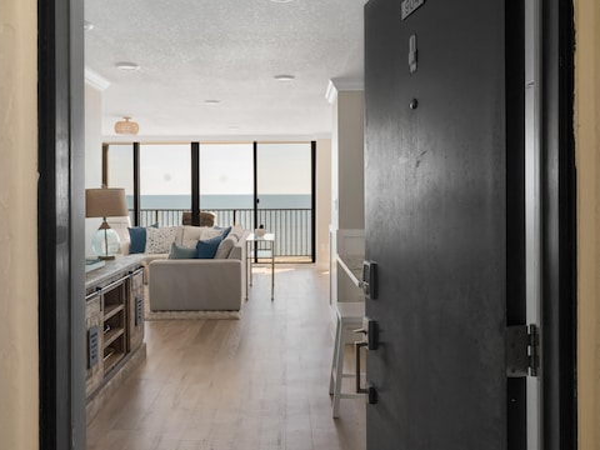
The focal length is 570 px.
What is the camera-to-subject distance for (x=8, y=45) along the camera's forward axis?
1.11 metres

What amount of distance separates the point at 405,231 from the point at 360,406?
214cm

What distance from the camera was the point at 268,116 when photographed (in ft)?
27.4

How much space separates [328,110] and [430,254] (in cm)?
658

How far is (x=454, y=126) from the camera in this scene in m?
1.43

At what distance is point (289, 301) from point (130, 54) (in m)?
3.80

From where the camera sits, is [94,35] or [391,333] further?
[94,35]

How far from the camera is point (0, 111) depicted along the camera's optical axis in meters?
1.10

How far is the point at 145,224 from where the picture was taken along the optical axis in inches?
450

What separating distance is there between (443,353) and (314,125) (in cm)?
818

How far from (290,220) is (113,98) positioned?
5.40m

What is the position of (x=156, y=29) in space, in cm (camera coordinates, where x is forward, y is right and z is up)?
(401, -102, 139)

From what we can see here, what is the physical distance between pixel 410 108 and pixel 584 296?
29.7 inches

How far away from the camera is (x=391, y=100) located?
183 cm

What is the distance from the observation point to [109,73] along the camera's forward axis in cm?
539

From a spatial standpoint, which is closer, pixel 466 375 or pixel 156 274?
pixel 466 375

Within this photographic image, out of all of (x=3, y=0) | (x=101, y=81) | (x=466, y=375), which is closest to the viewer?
(x=3, y=0)

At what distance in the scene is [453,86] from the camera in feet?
4.74

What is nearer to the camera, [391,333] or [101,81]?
[391,333]

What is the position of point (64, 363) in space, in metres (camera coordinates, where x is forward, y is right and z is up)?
(1.22, -0.51, -0.30)

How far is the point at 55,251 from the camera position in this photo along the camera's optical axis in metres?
1.17

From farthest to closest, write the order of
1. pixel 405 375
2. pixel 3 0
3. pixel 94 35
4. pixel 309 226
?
pixel 309 226 > pixel 94 35 > pixel 405 375 > pixel 3 0

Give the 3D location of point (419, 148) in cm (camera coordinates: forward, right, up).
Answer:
(162, 34, 22)
